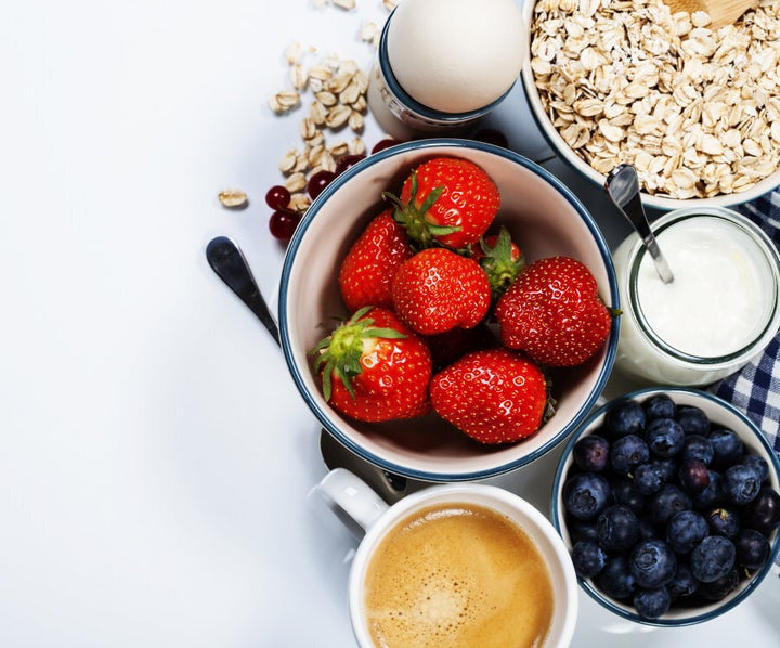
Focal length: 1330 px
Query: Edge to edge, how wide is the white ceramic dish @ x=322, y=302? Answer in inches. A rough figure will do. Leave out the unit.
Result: 4
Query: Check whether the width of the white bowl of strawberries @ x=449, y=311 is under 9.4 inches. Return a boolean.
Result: True
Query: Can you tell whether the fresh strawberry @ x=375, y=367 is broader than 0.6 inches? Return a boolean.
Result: True
